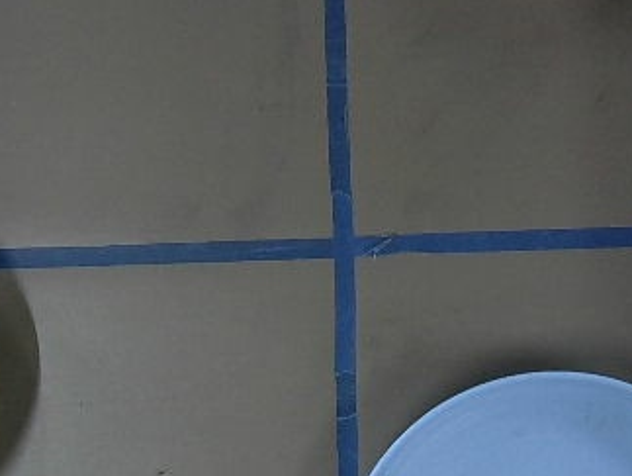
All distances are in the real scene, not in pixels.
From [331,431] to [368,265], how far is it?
3.35 inches

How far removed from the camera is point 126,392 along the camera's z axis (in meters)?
0.446

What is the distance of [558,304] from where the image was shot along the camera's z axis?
0.449 metres

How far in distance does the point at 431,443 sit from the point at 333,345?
68 millimetres

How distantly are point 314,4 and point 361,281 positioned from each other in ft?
0.439

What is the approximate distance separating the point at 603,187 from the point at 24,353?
0.967ft

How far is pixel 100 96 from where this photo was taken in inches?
17.30

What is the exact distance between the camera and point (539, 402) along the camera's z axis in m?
0.447

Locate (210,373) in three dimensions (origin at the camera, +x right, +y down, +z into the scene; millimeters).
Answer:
(-52, 67, 447)

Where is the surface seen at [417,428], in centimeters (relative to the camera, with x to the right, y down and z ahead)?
(4.9, 9.2, 43.7)

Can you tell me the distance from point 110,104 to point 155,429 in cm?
16.1

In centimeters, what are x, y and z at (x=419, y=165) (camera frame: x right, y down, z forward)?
(5.0, -3.5, 44.5)

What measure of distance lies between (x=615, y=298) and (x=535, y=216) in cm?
5.7

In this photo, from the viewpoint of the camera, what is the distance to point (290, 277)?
0.446 meters

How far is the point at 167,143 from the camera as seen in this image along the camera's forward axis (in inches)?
17.37

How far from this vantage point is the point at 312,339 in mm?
447

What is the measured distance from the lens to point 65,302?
1.454ft

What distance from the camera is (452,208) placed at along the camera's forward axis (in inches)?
17.56
